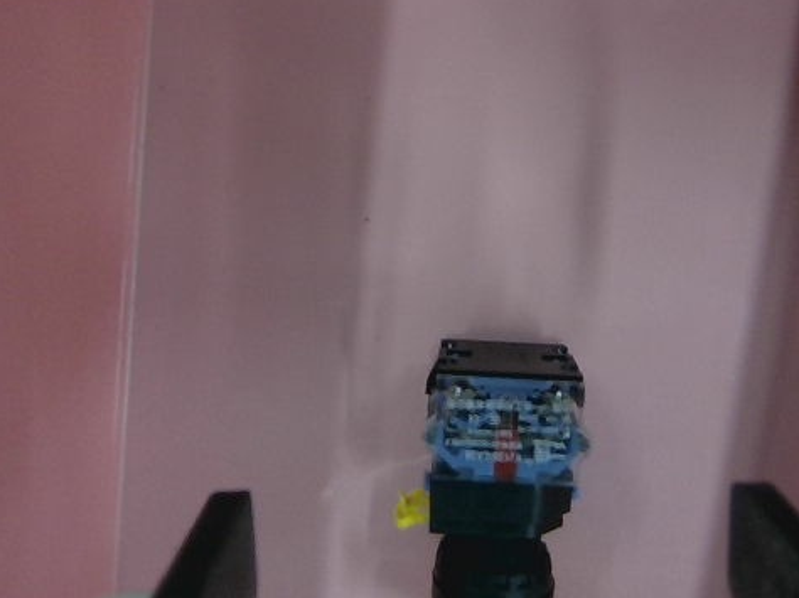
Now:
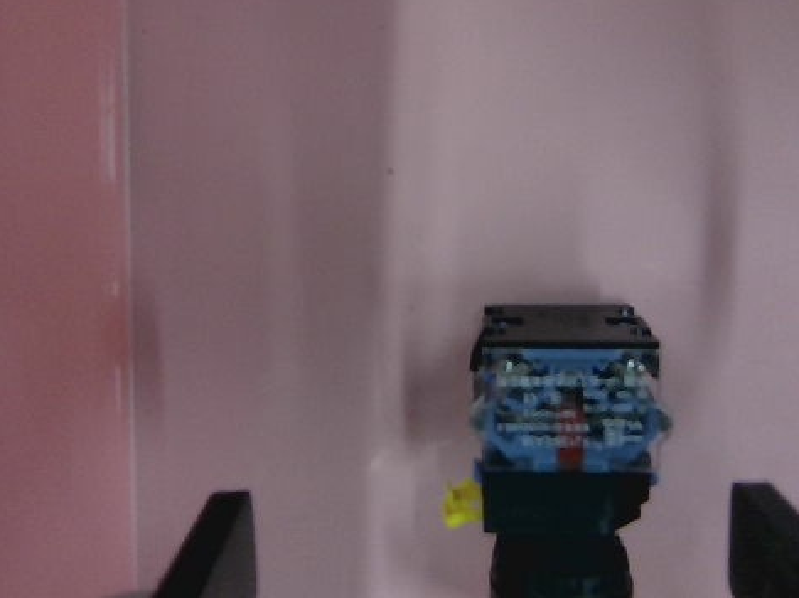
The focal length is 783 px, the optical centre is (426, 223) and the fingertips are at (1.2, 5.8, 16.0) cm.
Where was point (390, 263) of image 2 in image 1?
[361, 299]
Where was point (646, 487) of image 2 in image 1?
[568, 499]
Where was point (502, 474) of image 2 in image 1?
[447, 483]
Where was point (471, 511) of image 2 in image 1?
[419, 515]
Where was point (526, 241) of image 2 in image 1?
[479, 286]
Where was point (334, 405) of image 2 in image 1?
[306, 420]
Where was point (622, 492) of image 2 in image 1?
[548, 503]
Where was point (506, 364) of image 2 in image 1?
[455, 389]
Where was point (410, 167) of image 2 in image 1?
[383, 217]
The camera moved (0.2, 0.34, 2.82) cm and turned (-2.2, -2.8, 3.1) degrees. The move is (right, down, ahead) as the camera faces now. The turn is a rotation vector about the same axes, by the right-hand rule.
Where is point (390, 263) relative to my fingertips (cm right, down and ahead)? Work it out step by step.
Match in image 1: (361, 299)
Lens distortion: small
Without the rotation = (361, 299) rotated by (2.2, 2.8, -3.1) degrees = (403, 271)
Parallax in x = 403 - 390 = 13 px
Pixels from centre = 403 - 426 = -23 px
Depth = (focal length * move right - pixels from centre * move ahead) / parallax = (783 * 0.2 - (-23) * 2.82) / 13 = (156.6 - (-64.86)) / 13 = 221.46 / 13 = 17.0 cm
Right of the camera = (x - centre x) * depth / focal length = (390 - 426) * 17.0 / 783 = -0.8 cm
Down from the camera = (y - centre y) * depth / focal length = (263 - 223) * 17.0 / 783 = 0.9 cm
From the fingertips = (right, down, depth) - fingertips = (-0.8, 0.9, 17.0) - (1.2, 5.8, 16.0) = (-2.0, -4.9, 1.0) cm
Would closing now pinch that exact spot? no
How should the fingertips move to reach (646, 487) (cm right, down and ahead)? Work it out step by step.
Match in image 1: (568, 499)
Lens distortion: small
Without the rotation = (568, 499) rotated by (2.2, 2.8, -3.1) degrees = (620, 459)
Parallax in y = 459 - 487 = -28 px
Pixels from centre = 459 - 223 = 236 px
Depth = (focal length * move down - pixels from centre * move ahead) / parallax = (783 * 0.34 - 236 * 2.82) / (-28) = (266.22 - 665.52) / (-28) = -399.3 / (-28) = 14.3 cm
Right of the camera = (x - centre x) * depth / focal length = (646 - 426) * 14.3 / 783 = 4.0 cm
Down from the camera = (y - centre y) * depth / focal length = (487 - 223) * 14.3 / 783 = 4.8 cm
From the fingertips = (right, down, depth) - fingertips = (4.0, 4.8, 14.3) - (1.2, 5.8, 16.0) = (2.8, -1.0, -1.7) cm
Would closing now pinch that exact spot? maybe
